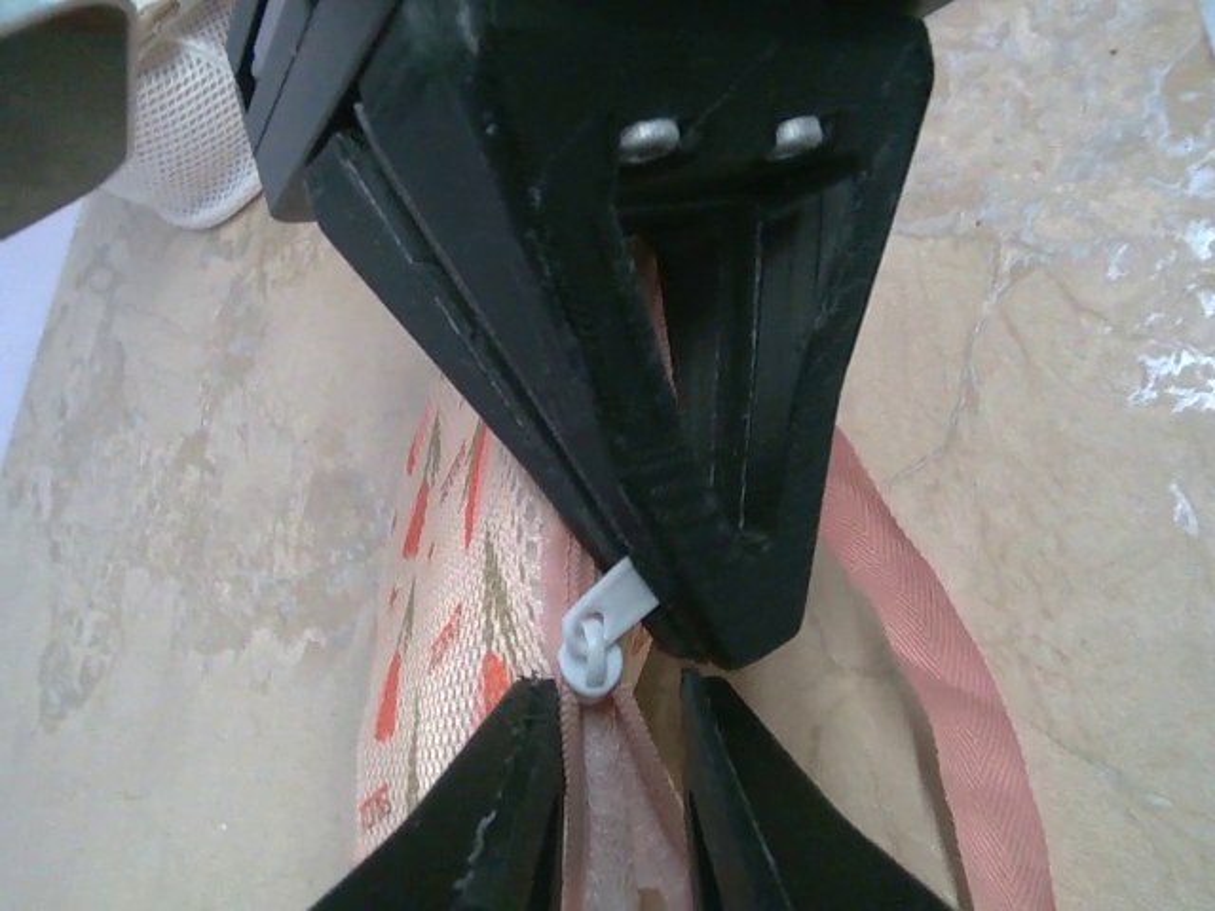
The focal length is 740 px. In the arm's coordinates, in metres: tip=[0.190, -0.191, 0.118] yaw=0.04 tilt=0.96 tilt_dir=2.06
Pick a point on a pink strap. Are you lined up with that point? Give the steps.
Pink strap: pixel (997, 824)
Where the gripper would land, going straight down: (620, 720)
Gap right in the image ≈ 0.028 m
Gap up in the image ≈ -0.019 m
Image right, in the arm's axes = (cos(yaw), sin(yaw)) = (cos(0.04), sin(0.04)) = (0.999, 0.040)
Image up, in the arm's axes = (-sin(yaw), cos(yaw)) = (-0.040, 0.999)
Move = gap right * image right + gap up * image up = 0.028 * (0.999, 0.040) + (-0.019) * (-0.040, 0.999) = (0.029, -0.018) m
New position = tip + move = (0.190, -0.191) + (0.029, -0.018) = (0.219, -0.209) m
Length of the move = sqrt(0.029^2 + (-0.018)^2) = 0.034 m
Lined up (within 0.02 m)? 0.034 >= 0.02, so no
